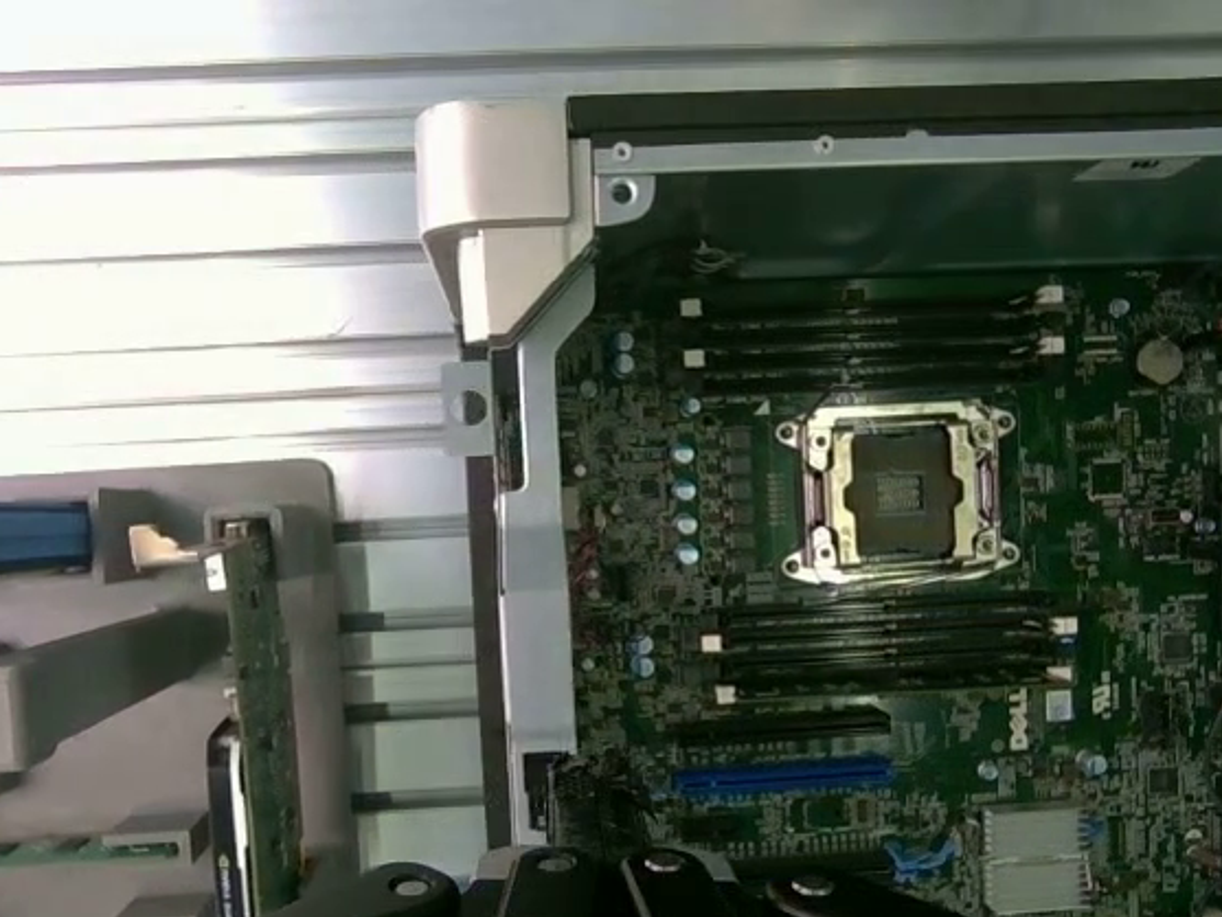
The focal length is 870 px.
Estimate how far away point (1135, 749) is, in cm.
37.1
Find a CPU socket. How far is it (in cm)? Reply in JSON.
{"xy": [902, 510], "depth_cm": 36.1}
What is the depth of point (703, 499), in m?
0.361
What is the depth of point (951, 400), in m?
0.361
